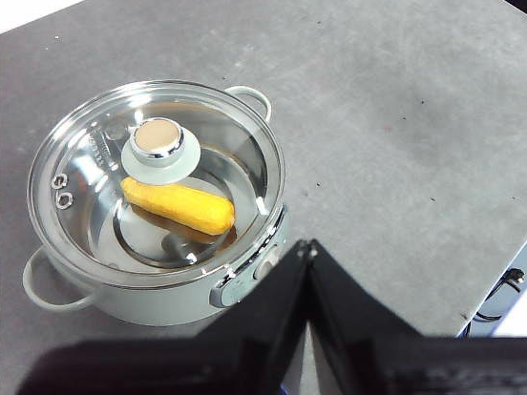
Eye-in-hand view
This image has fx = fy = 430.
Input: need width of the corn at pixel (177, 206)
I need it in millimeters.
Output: 42 mm.
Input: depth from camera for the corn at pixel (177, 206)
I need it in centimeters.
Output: 48 cm.
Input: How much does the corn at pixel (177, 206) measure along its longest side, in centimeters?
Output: 13 cm.
